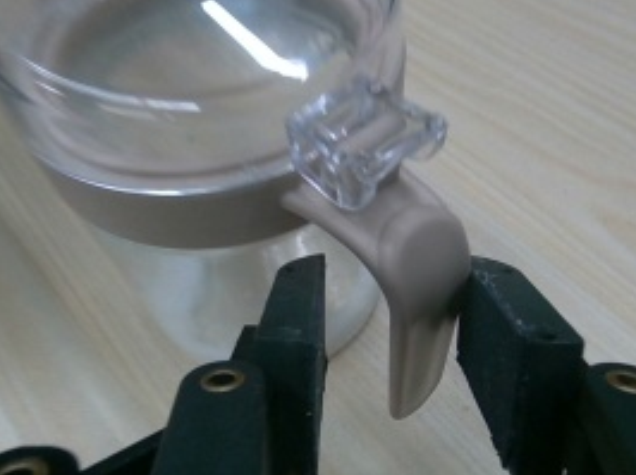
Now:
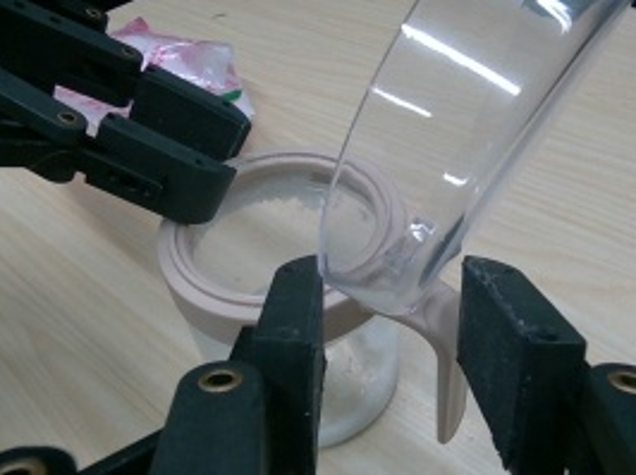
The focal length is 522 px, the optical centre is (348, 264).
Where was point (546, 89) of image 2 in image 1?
moved
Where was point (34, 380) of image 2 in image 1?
out of view
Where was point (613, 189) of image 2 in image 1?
out of view
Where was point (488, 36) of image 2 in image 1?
out of view
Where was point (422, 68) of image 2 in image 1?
out of view
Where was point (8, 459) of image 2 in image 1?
on the gripper
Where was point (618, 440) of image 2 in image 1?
on the gripper
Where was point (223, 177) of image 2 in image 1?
moved
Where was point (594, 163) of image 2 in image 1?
out of view
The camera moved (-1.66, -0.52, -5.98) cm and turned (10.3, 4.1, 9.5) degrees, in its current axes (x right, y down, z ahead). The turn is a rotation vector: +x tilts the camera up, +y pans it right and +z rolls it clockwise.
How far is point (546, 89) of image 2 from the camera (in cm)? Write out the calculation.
Same point in image 1: it moved, so can't triangulate
Depth: about 7.4 cm
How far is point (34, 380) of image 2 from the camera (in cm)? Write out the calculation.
Same point in image 1: out of view, so can't triangulate
Depth: about 23.8 cm
